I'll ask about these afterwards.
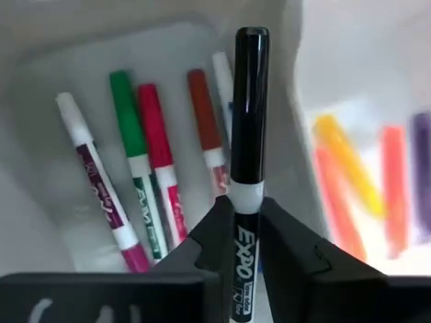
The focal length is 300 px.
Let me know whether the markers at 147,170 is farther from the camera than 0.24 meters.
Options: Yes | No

No

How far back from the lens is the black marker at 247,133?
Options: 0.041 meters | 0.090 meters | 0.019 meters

0.090 meters

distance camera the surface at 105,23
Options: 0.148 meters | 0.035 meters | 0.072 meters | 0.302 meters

0.148 meters

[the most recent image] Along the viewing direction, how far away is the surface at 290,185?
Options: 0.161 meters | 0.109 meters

0.161 meters

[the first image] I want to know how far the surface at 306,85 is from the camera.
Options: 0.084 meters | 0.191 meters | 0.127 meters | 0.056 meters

0.191 meters

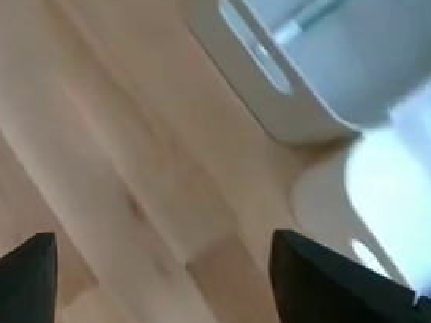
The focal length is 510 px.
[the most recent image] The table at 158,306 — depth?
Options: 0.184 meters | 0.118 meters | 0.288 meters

0.288 meters

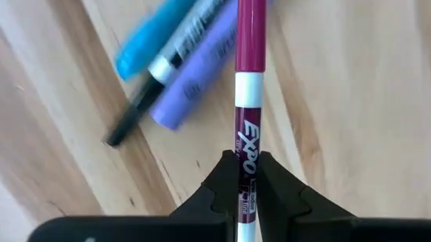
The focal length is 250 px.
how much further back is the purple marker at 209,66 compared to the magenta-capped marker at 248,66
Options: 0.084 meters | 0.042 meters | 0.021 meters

0.042 meters

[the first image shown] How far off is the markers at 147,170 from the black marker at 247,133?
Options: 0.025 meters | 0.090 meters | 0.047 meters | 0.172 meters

0.090 meters

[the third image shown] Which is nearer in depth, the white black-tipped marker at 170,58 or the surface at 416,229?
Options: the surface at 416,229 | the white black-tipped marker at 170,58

the surface at 416,229

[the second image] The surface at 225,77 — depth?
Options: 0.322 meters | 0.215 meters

0.322 meters

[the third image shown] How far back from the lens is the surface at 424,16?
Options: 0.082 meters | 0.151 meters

0.151 meters

